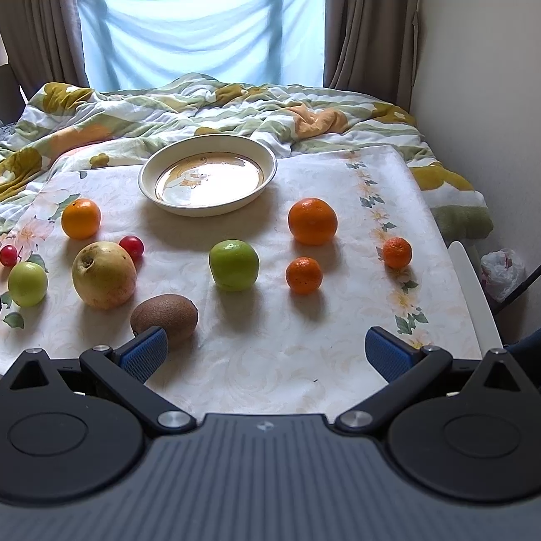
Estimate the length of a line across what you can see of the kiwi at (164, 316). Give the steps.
True span ≈ 5.7 cm
Edges: (135, 307), (195, 327)
Apparent span = sqrt((195 - 135)^2 + (327 - 307)^2) = 63 px
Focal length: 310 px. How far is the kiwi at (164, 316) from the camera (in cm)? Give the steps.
Distance = focal length * true span / apparent span = 310 * 5.7 / 63 = 28.0 cm
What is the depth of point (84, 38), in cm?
114.9
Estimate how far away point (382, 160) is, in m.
0.490
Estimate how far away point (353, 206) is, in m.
0.414
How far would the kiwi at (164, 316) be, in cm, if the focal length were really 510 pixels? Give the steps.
Distance = focal length * true span / apparent span = 510 * 5.7 / 63 = 46.1 cm
